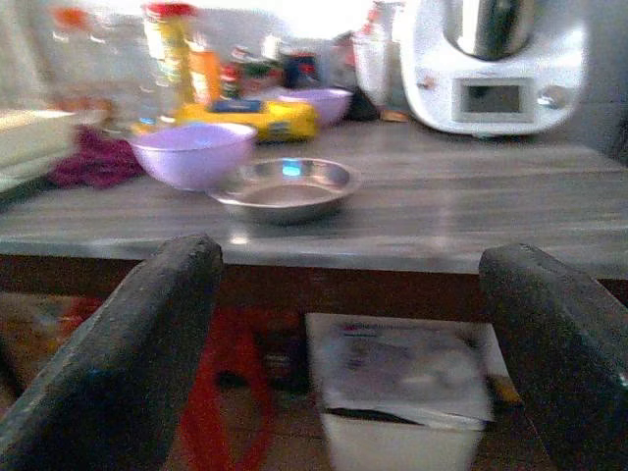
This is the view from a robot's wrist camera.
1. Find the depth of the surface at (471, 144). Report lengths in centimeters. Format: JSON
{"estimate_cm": 63.4}
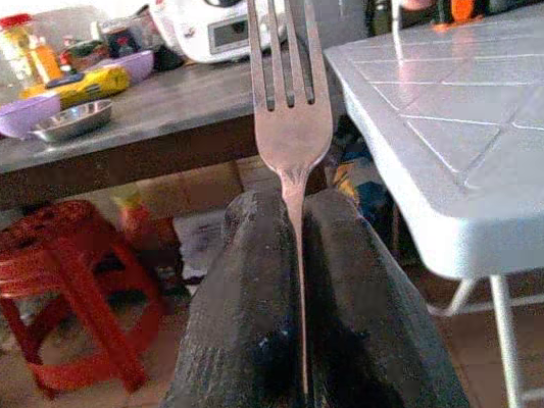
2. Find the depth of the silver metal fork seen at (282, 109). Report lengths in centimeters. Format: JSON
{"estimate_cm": 12.0}
